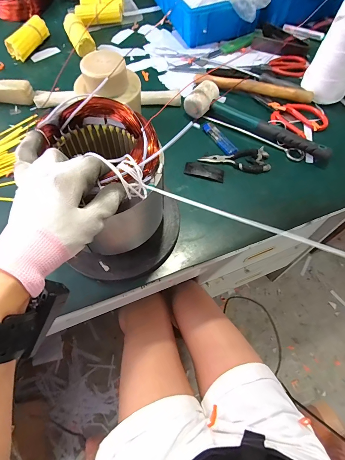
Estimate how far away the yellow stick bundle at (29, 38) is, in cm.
64.0
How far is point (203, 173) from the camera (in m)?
0.480
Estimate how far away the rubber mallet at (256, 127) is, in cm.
51.1
